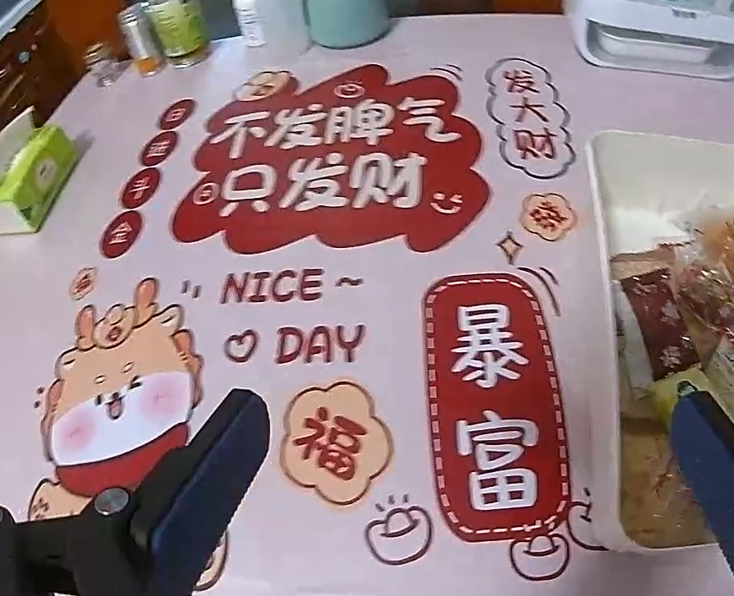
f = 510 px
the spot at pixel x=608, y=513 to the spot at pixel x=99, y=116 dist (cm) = 74
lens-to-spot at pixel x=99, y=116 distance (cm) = 62
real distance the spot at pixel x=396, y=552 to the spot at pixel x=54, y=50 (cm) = 137
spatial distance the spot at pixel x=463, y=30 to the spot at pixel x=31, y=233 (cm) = 61
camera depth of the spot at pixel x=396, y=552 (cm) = 29
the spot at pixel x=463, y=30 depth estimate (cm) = 59
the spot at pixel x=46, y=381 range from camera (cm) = 40
